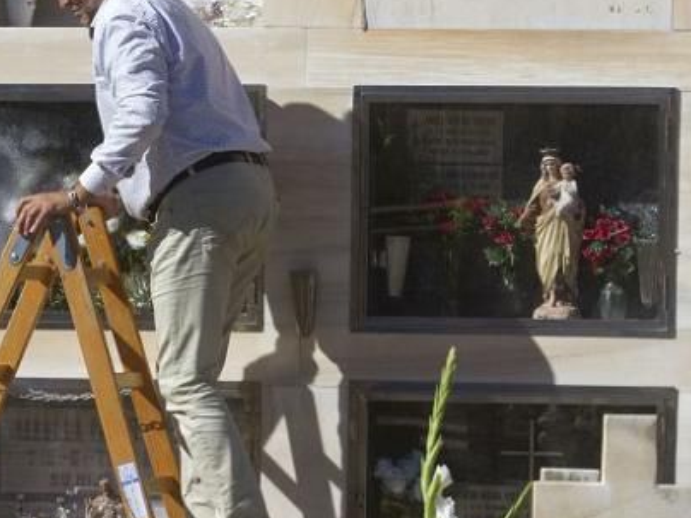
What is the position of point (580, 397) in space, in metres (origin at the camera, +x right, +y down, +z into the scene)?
(0.67, 0.40, 14.66)

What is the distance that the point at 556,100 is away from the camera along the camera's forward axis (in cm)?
1472

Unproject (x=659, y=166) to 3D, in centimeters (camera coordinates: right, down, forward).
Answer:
(90, -27, 1472)

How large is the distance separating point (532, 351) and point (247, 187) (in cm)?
112

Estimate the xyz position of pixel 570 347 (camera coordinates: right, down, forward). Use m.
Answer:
(0.64, 0.25, 14.65)

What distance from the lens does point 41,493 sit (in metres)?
15.2

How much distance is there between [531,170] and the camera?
14.8 meters

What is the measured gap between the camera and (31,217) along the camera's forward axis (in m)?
13.6

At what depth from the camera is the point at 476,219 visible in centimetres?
1483

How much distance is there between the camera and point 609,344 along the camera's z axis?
1463 cm

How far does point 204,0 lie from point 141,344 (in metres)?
1.48

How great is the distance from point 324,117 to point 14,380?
120 cm

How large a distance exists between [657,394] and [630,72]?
93 cm

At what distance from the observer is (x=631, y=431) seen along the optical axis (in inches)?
456

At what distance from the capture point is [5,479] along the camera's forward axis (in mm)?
15219

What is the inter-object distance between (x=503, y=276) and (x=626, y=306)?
1.22 ft

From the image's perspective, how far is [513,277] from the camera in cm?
1480

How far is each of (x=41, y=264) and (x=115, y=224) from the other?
75cm
